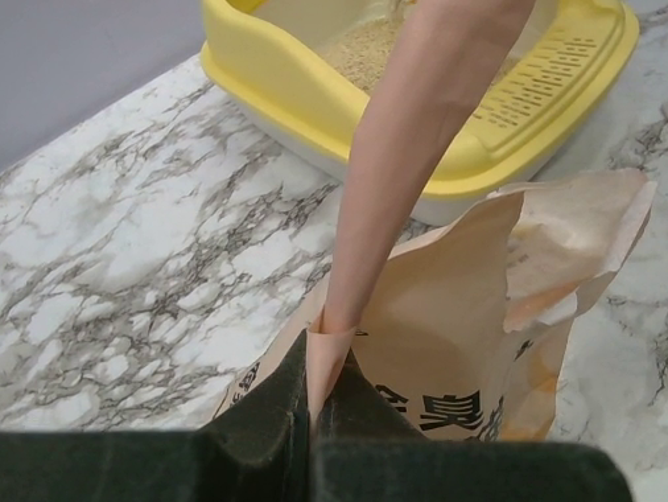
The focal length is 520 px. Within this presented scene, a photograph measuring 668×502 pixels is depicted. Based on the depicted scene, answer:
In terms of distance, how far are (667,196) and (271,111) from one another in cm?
34.1

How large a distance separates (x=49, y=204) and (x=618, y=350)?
0.57 meters

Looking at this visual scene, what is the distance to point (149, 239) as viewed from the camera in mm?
514

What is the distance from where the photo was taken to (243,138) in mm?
575

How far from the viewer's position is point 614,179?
0.23m

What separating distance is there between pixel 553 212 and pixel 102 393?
1.230 feet

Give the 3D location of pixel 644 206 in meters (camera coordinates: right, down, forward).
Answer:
(0.132, -0.019, 0.215)

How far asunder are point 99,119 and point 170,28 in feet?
0.48

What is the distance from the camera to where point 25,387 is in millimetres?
442

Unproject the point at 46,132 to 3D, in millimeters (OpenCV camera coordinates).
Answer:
(-354, -145, 650)

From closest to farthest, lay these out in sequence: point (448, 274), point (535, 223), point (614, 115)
point (448, 274), point (535, 223), point (614, 115)

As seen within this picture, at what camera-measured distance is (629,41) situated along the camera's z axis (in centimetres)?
41.6

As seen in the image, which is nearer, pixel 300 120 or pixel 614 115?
pixel 300 120

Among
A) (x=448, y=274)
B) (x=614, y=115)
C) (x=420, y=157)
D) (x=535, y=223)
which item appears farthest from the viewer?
(x=614, y=115)

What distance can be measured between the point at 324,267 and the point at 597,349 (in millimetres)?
224

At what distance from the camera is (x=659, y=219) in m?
0.41

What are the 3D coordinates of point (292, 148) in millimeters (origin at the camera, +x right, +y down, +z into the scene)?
(-41, -100, 516)

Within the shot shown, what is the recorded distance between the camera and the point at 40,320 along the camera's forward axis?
1.583 ft

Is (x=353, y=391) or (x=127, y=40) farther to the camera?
(x=127, y=40)

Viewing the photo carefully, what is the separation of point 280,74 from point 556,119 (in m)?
0.22

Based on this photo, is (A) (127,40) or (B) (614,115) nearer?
(B) (614,115)

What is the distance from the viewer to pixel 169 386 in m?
0.41

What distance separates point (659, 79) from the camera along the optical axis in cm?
50.0
